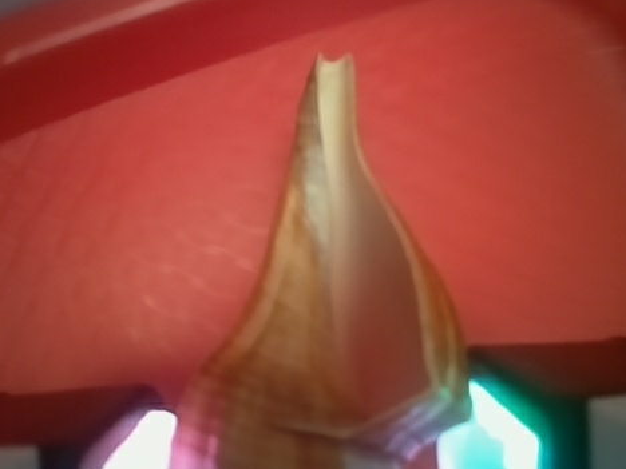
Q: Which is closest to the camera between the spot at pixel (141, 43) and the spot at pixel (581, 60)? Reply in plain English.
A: The spot at pixel (141, 43), by the look of it.
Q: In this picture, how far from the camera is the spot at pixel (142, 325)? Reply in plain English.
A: I'd estimate 4.0 in.
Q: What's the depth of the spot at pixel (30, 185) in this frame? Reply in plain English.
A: Close to 4.1 in.
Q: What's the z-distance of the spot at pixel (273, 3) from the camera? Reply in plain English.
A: The depth is 4.2 in.
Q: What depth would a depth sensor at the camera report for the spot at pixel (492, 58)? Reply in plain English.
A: Somewhere near 4.8 in.
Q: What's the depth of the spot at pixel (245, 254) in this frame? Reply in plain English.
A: Roughly 4.2 in from the viewpoint.
